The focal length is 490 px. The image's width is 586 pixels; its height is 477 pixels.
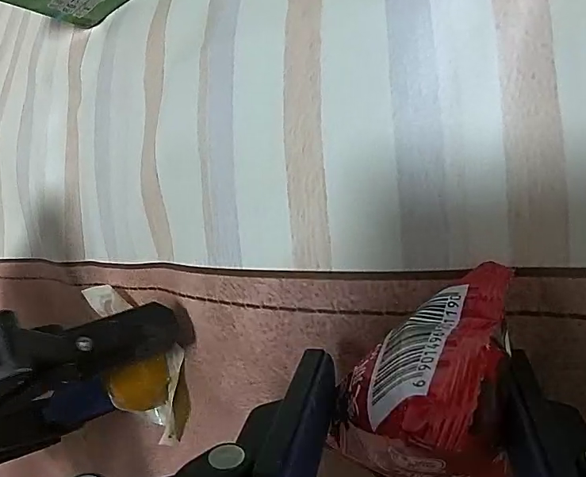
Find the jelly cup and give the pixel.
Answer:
(138,382)

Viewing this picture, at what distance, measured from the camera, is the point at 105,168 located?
0.736 ft

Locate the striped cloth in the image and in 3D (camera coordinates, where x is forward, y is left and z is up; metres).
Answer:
[576, 56], at (0.102, -0.069, 0.047)

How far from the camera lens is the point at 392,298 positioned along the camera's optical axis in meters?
0.14

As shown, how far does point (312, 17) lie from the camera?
153 millimetres

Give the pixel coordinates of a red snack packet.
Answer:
(427,396)

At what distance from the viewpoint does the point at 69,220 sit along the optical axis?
246 millimetres

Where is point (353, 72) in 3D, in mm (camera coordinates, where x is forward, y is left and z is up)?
(143, -17, 51)

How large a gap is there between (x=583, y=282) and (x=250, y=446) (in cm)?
8.6

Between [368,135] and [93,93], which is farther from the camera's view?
[93,93]

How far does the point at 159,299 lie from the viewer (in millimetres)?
201

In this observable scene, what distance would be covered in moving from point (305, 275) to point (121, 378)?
0.09m

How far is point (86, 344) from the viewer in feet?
0.52

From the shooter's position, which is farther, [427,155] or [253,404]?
[253,404]

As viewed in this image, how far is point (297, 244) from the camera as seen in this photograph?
15.6cm

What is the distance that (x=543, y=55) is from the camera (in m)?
0.11

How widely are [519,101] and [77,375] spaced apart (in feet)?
0.54

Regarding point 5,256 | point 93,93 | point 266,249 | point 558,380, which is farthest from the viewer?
point 5,256

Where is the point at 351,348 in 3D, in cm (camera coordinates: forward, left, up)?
(14.5, -1.7, -3.3)

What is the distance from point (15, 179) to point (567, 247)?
1.033 feet
